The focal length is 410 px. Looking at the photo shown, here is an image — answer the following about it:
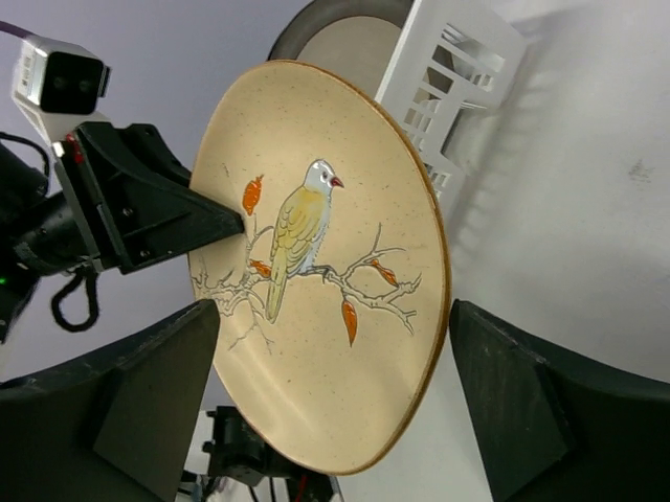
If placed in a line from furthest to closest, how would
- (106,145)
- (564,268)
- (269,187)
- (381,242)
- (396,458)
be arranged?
(396,458)
(564,268)
(106,145)
(269,187)
(381,242)

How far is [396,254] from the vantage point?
0.511ft

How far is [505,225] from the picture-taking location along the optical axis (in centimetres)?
37.7

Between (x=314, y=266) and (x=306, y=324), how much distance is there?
3.1 cm

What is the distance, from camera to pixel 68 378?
76 millimetres

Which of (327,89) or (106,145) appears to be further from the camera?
(106,145)

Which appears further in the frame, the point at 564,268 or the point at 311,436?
the point at 564,268

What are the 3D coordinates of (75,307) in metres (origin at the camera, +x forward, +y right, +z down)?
(0.752, -0.470, 0.108)

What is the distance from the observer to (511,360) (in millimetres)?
94

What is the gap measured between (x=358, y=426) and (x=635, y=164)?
262mm

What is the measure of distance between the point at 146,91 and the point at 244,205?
0.511 m

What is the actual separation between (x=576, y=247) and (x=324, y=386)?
224 mm

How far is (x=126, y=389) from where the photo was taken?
0.084 meters

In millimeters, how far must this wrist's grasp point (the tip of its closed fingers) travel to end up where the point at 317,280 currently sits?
51

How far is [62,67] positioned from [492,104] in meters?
0.368

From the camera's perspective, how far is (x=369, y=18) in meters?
0.415

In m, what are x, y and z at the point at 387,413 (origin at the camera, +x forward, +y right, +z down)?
(0.160, 0.022, 0.064)

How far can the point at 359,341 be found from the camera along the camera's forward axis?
177 mm

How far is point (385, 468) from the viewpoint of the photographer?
43.1cm

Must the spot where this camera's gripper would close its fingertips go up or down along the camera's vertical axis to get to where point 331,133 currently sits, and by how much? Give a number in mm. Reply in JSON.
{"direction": "up", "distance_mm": 70}

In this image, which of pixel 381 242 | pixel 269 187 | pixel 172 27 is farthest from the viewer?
pixel 172 27

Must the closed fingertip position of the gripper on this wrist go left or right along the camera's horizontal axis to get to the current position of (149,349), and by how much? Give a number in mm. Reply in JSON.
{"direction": "left", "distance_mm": 42}

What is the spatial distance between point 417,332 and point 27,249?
30.3 cm

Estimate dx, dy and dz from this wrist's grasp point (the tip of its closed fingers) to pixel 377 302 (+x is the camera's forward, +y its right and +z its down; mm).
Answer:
(18, 19, 1)

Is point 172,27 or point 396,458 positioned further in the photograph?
point 172,27

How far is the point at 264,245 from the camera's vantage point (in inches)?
9.24

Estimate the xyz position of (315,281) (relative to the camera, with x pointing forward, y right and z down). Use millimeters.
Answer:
(200, -8, 16)
